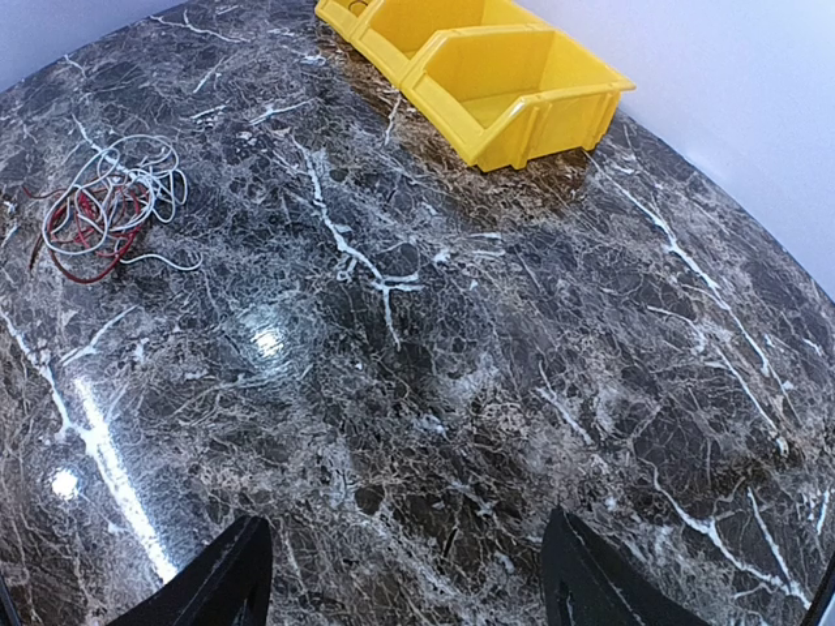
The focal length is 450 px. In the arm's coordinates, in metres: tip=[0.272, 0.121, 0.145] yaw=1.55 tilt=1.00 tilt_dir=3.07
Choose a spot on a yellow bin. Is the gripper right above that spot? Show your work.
Yellow bin: at (453, 72)
Spot straight below the gripper: (385, 551)
Offset right in the picture ≈ 0.051 m
Offset up in the picture ≈ 0.383 m
Picture right, in the arm's axes = (cos(yaw), sin(yaw)) = (cos(1.55), sin(1.55)) = (0.021, 1.000)
Picture up, in the arm's axes = (-sin(yaw), cos(yaw)) = (-1.000, 0.021)
Move = offset right · picture right + offset up · picture up = 0.051 · (0.021, 1.000) + 0.383 · (-1.000, 0.021) = (-0.382, 0.059) m
Goal = tip + move = (0.272, 0.121) + (-0.382, 0.059) = (-0.110, 0.180) m
Distance to move = √((-0.382)² + 0.059²) = 0.387 m
Lined up (within 0.02 m)? 0.387 ≥ 0.02, so no
